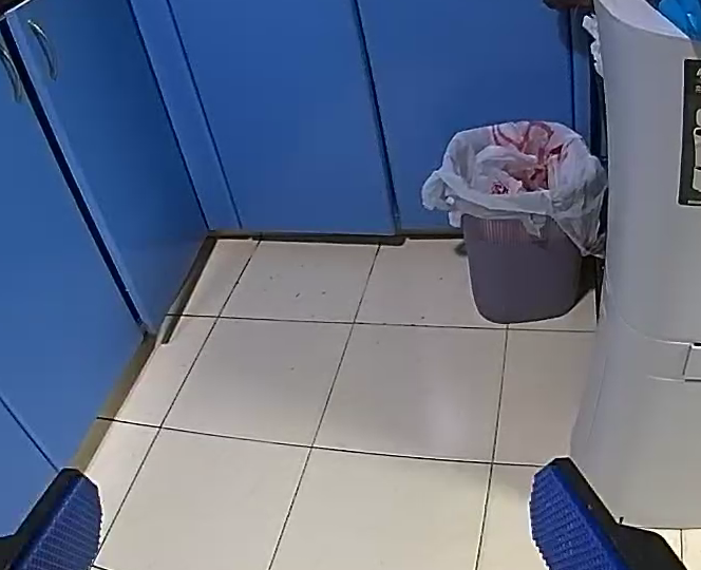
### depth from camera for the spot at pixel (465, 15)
~41.5 inches

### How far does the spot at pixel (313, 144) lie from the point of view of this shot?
~51.4 inches

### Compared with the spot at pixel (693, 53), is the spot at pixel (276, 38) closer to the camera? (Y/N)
N

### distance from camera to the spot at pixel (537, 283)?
~44.1 inches

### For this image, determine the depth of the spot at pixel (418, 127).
~48.2 inches

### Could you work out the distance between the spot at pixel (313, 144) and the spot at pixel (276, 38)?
~9.4 inches

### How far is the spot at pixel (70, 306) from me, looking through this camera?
~41.6 inches

